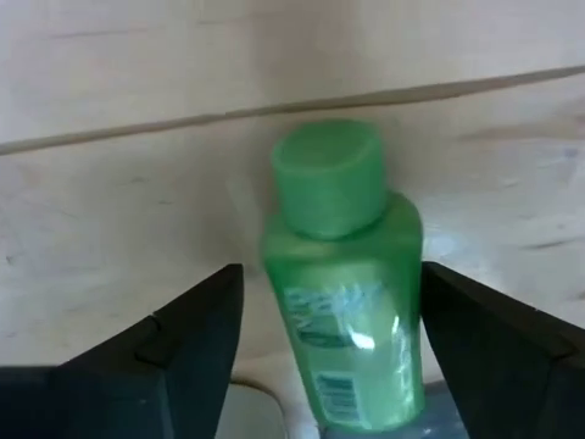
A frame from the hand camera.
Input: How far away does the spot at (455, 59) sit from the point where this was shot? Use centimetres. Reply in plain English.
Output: That's 9 cm.
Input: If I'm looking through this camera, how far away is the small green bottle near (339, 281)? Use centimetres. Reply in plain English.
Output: Looks like 8 cm.
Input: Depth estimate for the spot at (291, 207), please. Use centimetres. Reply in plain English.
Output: That's 8 cm.
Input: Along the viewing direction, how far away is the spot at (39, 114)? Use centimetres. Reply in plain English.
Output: Maybe 8 cm.
